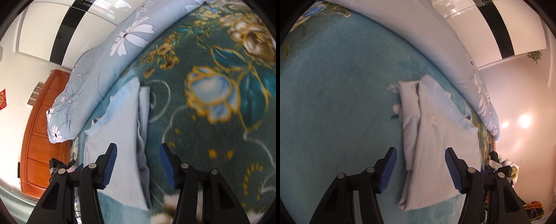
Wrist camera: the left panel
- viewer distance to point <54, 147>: 83.0 cm
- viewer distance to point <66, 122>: 72.2 cm
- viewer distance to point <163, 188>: 11.5 cm
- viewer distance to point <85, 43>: 111.4 cm
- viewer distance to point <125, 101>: 22.8 cm
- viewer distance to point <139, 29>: 20.5 cm
